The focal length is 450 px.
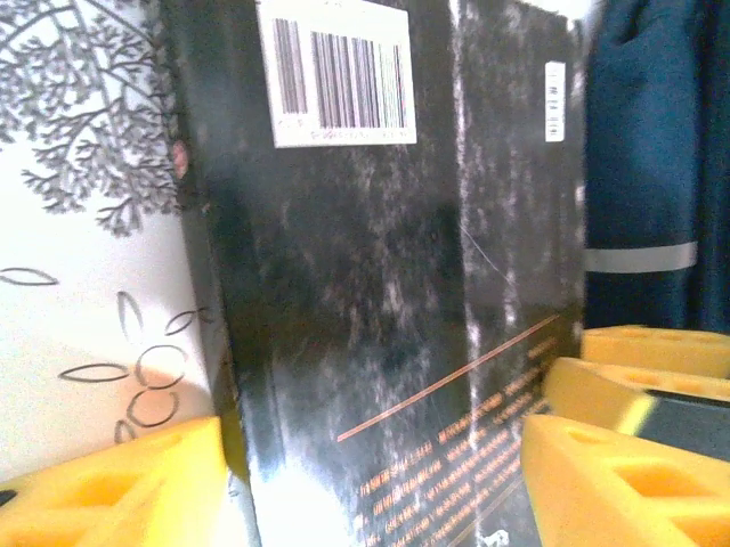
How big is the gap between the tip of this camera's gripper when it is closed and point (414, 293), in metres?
0.035

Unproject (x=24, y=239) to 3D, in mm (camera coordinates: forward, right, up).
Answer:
(70, -55, 5)

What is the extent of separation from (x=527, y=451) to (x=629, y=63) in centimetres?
18.5

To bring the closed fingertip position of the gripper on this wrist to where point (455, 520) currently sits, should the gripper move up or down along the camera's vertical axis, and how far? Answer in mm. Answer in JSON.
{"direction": "down", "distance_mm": 38}

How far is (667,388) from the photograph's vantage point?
5.28 inches

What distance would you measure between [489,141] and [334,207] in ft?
0.193

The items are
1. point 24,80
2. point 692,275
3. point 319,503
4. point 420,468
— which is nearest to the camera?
point 24,80

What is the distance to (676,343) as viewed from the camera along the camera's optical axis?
171mm

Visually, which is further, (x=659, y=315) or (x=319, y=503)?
(x=659, y=315)

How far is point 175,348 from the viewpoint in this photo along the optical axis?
0.088m

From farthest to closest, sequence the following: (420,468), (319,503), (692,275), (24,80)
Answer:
(692,275) → (420,468) → (319,503) → (24,80)

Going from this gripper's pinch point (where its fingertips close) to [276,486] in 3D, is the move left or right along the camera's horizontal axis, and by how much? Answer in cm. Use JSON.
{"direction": "left", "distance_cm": 2.0}

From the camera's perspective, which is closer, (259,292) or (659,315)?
(259,292)

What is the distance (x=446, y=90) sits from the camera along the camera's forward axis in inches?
4.38

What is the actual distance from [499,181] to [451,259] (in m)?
0.031

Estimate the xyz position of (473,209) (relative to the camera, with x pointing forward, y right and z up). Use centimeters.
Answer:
(12.3, 2.9, 1.8)

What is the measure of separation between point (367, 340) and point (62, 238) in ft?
0.202

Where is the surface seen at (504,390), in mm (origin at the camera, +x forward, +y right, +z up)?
(142, 43, -37)

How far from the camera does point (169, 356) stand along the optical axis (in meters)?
0.087

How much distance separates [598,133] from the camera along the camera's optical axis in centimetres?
20.2

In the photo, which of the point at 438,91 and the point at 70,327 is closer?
the point at 70,327

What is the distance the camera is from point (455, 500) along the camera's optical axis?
5.10 inches

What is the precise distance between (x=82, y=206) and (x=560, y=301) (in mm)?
149

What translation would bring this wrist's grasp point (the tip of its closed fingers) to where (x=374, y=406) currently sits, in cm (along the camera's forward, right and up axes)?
(1.1, 0.0, 0.3)

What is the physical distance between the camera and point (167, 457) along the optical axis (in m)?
0.073

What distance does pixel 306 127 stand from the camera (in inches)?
3.35

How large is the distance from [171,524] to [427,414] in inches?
2.71
